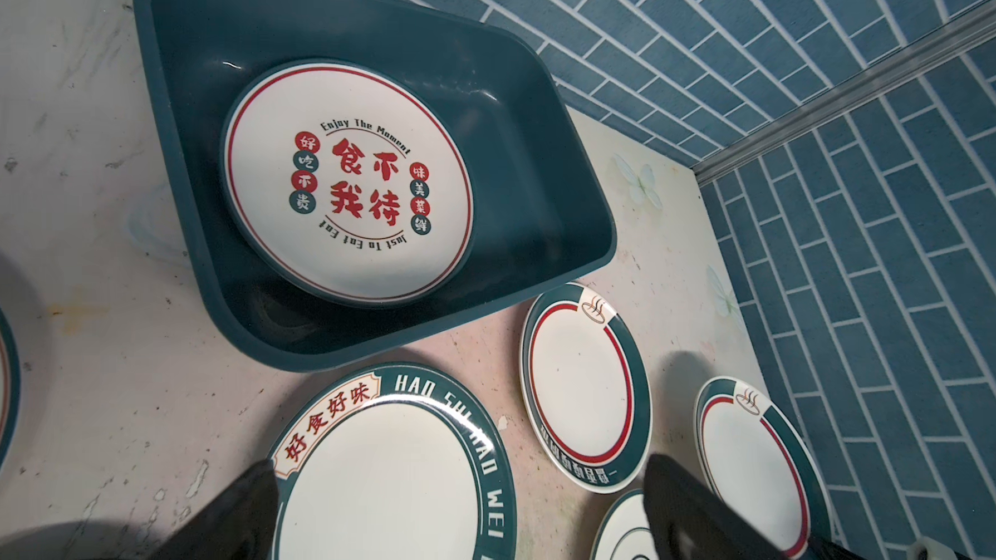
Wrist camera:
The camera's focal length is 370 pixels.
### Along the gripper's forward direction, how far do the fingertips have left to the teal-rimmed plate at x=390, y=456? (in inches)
Roughly 4.4 inches ahead of the tips.

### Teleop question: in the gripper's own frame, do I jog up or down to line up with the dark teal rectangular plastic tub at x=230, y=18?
To aim directly at the dark teal rectangular plastic tub at x=230, y=18, the end effector must shift, in its own frame, up.

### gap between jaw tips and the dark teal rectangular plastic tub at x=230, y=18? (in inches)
The dark teal rectangular plastic tub is 12.0 inches away.

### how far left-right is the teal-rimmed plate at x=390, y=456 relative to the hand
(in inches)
Roughly 1.8 inches left.

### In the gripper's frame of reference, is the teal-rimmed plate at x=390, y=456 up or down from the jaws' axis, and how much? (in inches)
The gripper's vertical error to the teal-rimmed plate at x=390, y=456, expressed in its own frame, is 5.6 inches down.

